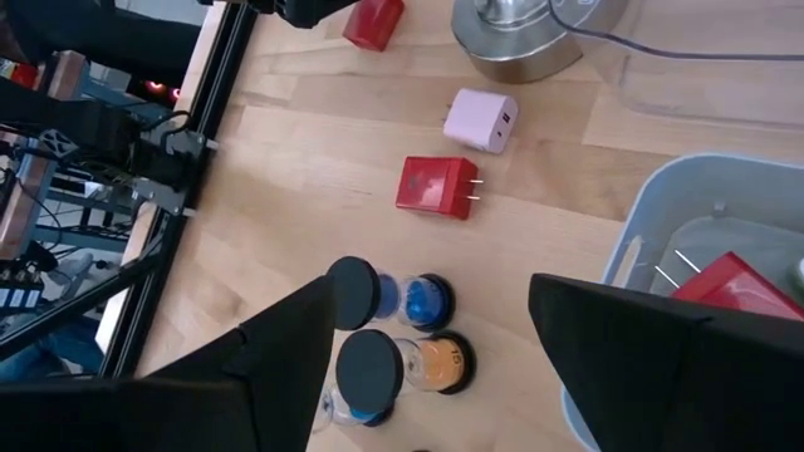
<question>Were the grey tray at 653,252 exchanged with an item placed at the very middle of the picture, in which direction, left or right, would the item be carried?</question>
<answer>right</answer>
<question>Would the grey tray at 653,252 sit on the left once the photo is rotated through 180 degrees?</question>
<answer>yes</answer>
